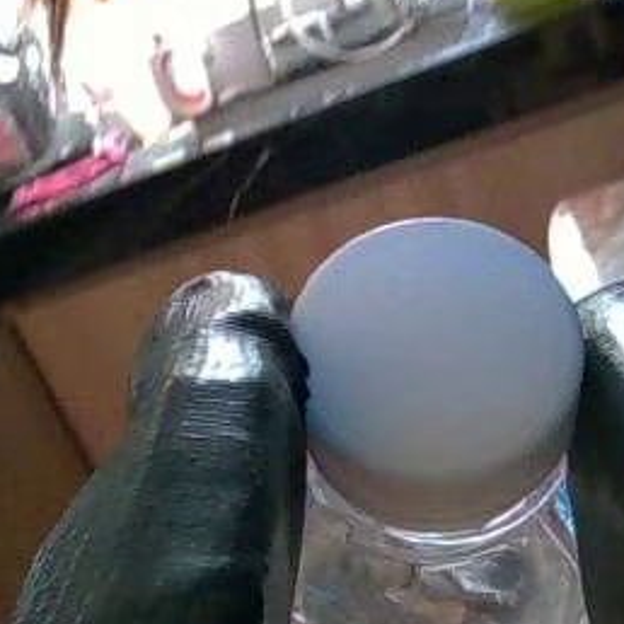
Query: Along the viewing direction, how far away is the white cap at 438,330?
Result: 9.4 centimetres
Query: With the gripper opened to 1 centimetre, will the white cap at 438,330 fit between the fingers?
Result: Nope
